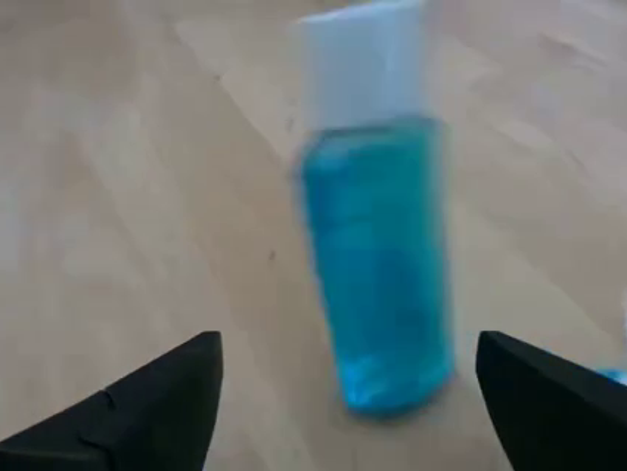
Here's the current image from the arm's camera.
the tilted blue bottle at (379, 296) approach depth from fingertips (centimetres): 0.6
